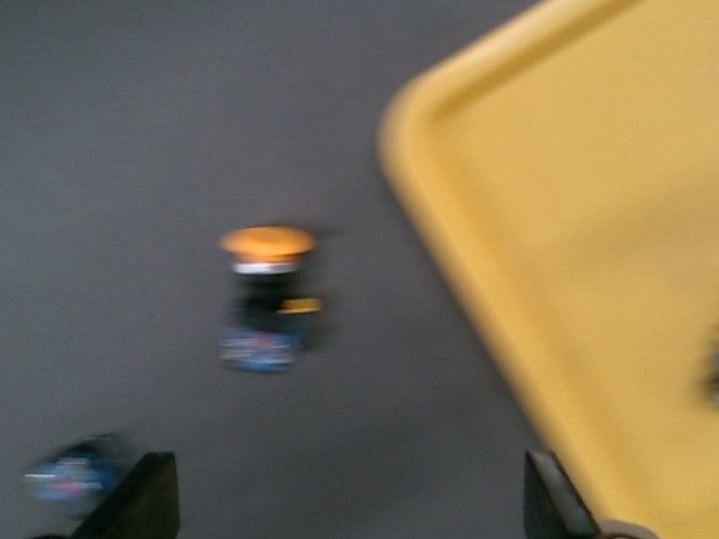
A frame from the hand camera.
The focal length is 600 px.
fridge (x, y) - fridge not visible
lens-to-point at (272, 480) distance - 15.1 in
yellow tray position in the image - (620, 170)
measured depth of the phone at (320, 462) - no phone visible
